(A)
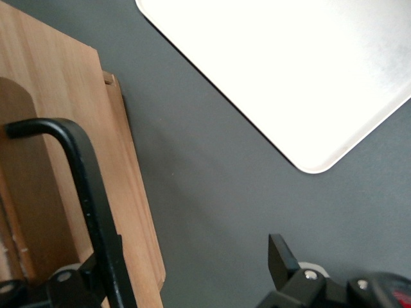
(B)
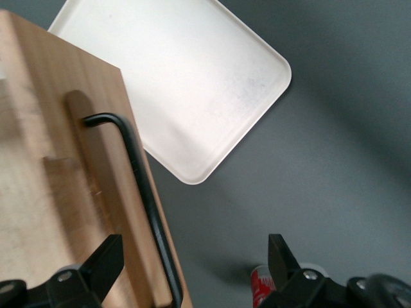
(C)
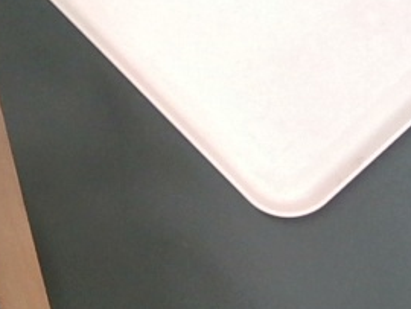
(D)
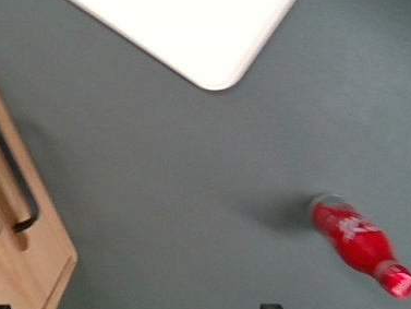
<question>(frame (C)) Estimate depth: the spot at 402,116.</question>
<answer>about 365 mm</answer>
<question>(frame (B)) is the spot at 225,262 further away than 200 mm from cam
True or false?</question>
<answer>true</answer>
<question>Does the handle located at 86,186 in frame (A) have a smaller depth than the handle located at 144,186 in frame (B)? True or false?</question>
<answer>true</answer>
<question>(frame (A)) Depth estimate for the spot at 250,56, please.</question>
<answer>about 352 mm</answer>
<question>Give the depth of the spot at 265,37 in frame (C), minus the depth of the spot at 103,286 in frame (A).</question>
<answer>253 mm</answer>
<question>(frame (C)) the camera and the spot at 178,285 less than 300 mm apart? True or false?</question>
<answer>false</answer>
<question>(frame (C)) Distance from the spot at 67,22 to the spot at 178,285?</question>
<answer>about 192 mm</answer>
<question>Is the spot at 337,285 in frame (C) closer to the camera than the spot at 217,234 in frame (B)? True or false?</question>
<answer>true</answer>
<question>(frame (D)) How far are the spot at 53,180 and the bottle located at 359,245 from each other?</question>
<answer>about 379 mm</answer>
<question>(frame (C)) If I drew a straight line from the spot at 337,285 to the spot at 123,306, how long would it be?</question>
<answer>about 148 mm</answer>
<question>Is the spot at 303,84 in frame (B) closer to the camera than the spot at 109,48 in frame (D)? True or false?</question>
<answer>true</answer>
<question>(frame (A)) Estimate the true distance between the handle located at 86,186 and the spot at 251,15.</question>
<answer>about 332 mm</answer>
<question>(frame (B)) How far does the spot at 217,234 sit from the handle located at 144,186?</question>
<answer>about 317 mm</answer>
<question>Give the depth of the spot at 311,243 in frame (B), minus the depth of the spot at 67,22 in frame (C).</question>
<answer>62 mm</answer>
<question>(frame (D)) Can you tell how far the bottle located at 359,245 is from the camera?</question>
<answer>about 462 mm</answer>
